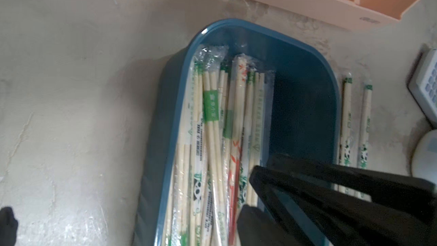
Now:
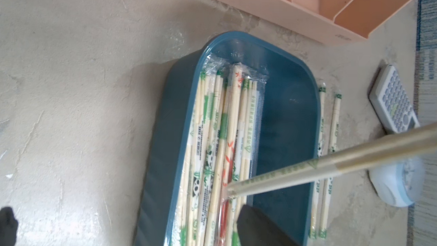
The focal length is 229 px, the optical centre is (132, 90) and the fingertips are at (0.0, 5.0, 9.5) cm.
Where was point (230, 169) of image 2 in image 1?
[236, 170]
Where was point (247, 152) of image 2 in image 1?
[256, 151]
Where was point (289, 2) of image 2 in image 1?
out of view
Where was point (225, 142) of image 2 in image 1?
[230, 141]
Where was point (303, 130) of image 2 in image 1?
[320, 126]
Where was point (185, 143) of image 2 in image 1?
[176, 142]
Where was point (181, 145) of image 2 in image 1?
[170, 143]
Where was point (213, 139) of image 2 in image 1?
[217, 138]
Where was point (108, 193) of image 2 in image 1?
[103, 196]
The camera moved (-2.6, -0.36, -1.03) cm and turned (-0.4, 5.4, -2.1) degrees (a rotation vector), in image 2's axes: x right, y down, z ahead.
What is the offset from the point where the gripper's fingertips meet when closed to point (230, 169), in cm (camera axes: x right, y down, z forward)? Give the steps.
Match in image 1: (236, 170)
Lens distortion: small
Without the rotation = (236, 170) rotated by (0.4, -5.4, 2.1) degrees = (208, 169)
Disparity in x = 208 - 230 = -22 px
Pixels from centre = 208 - 132 = 76 px
Depth = (focal length * move right - pixels from centre * move ahead) / disparity = (229 * (-2.6) - 76 * (-1.03)) / (-22) = (-595.4 - (-78.28)) / (-22) = -517.12 / (-22) = 23.5 cm
Right of the camera: about 10.1 cm
Down from the camera: about 7.6 cm
Offset = (right, down, depth) - fingertips = (10.1, 7.6, 23.5) - (0.0, 5.0, 9.5) = (10.1, 2.6, 14.0) cm
If I closed now, would that point be between the fingertips? no
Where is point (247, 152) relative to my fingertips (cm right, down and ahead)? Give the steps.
Match in image 1: (256, 151)
Lens distortion: small
Without the rotation = (256, 151) rotated by (0.4, -5.4, 2.1) degrees = (227, 151)
Disparity in x = 227 - 247 = -20 px
Pixels from centre = 227 - 132 = 95 px
Depth = (focal length * move right - pixels from centre * move ahead) / disparity = (229 * (-2.6) - 95 * (-1.03)) / (-20) = (-595.4 - (-97.85)) / (-20) = -497.55 / (-20) = 24.9 cm
Right of the camera: about 12.7 cm
Down from the camera: about 6.4 cm
Offset = (right, down, depth) - fingertips = (12.7, 6.4, 24.9) - (0.0, 5.0, 9.5) = (12.7, 1.4, 15.4) cm
If I closed now, would that point be between the fingertips? no
